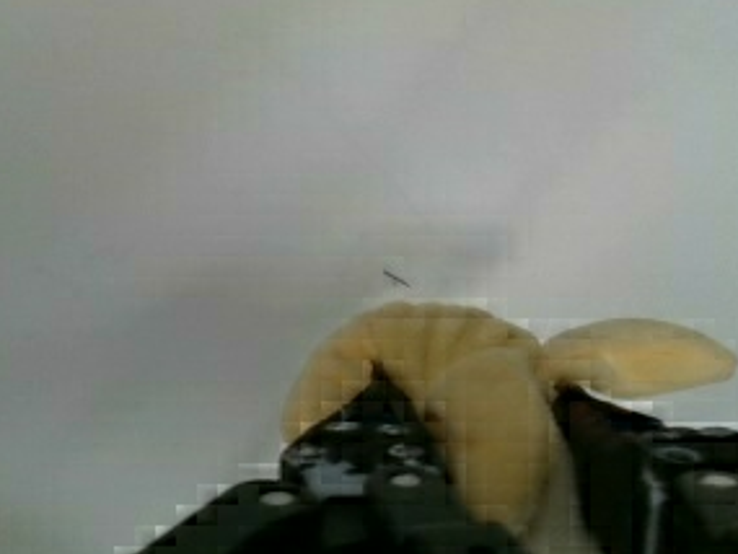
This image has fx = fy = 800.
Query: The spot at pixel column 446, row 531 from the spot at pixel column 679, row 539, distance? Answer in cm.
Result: 4.6
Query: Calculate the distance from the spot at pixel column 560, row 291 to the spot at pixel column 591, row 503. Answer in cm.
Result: 11.4
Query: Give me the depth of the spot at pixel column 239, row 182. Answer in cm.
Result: 25.6
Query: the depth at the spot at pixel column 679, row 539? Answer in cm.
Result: 11.9
